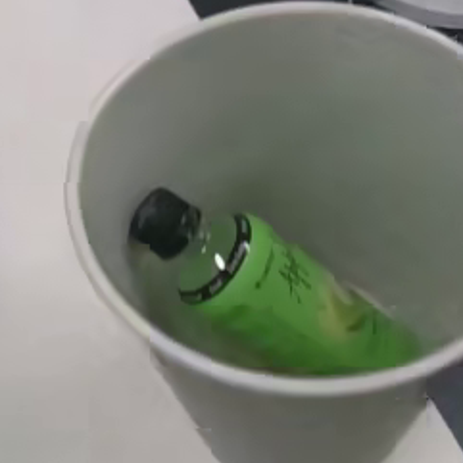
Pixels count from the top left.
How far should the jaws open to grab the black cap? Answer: 3.1 cm.
